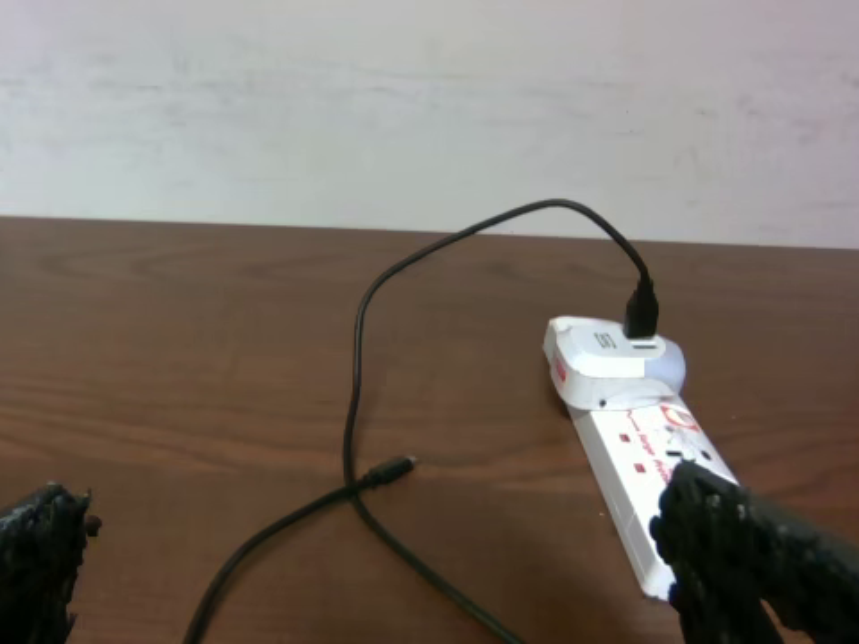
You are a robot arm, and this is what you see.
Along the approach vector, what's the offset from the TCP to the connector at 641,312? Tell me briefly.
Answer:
23.0 cm or so.
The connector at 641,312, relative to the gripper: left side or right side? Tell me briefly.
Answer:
Right, I think.
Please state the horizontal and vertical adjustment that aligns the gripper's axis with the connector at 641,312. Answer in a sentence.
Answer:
It's 16.2 cm to the right and 6.2 cm down in the gripper's frame.
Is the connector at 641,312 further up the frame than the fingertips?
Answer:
Yes.
